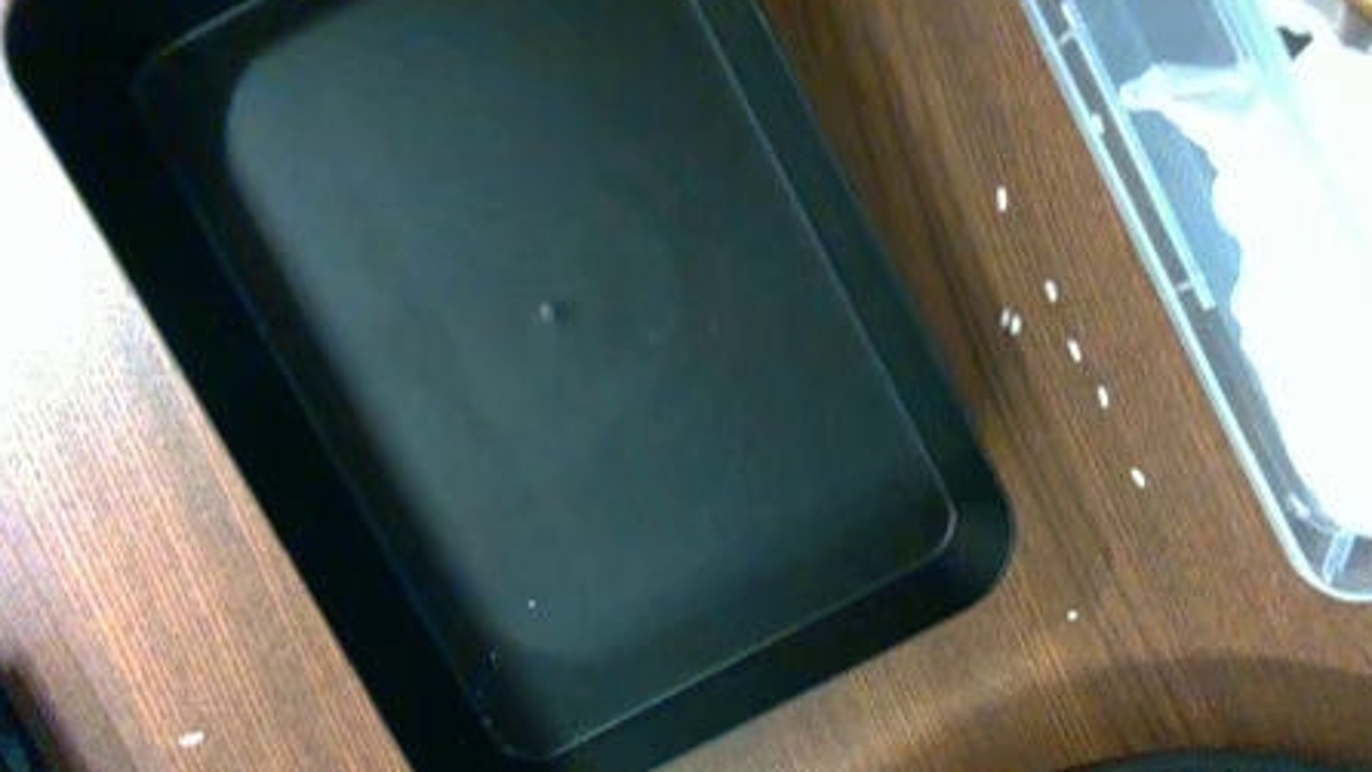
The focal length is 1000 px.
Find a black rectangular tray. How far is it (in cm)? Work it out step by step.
Position in the image: (459, 176)
Opposite edges: (223, 431), (815, 129)
Span in pixels = √((815 − 223)² + (431 − 129)²) = 665 px
Physical span ≈ 19.5 cm
Distance from the camera = focal length × physical span / span in pixels = 1000 × 19.5 / 665 = 29.3 cm
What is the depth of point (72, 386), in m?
0.311
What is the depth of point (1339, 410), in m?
0.305
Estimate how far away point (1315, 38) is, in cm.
29.0
